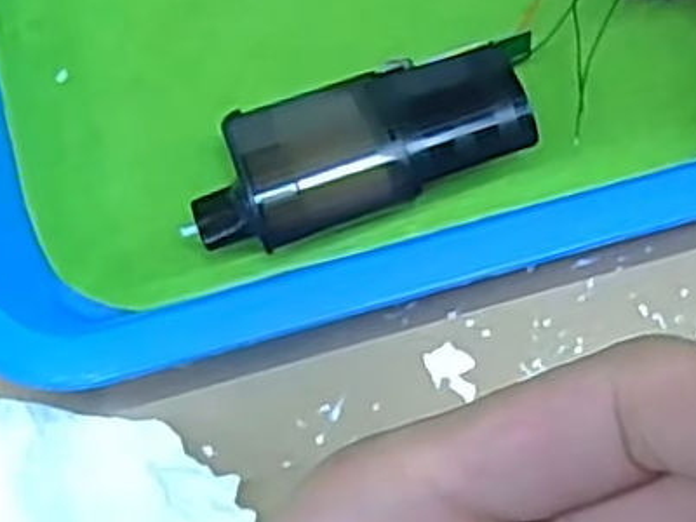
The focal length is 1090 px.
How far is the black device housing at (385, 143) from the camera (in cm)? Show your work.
Edge pixels: (191, 202), (528, 98)
True size ≈ 9.2 cm
Apparent size = sqrt((528 - 191)^2 + (202 - 98)^2) = 353 px
Distance = focal length * true size / apparent size = 1090 * 9.2 / 353 = 28.4 cm
